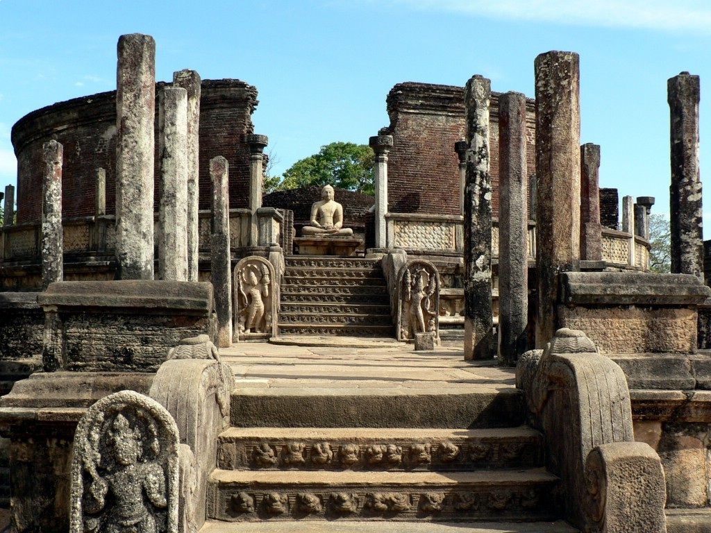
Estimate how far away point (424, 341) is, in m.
11.11
